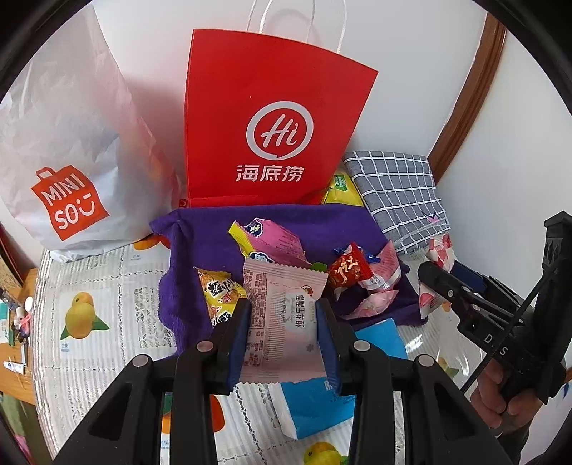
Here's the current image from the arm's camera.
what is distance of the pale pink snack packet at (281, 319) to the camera 11.2 centimeters
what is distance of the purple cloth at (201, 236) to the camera 29.5 centimeters
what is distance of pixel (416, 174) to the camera 47.9 centimeters
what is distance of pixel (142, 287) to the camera 23.4 centimeters
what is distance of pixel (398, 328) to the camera 28.7 centimeters
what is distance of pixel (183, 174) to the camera 33.8 centimeters
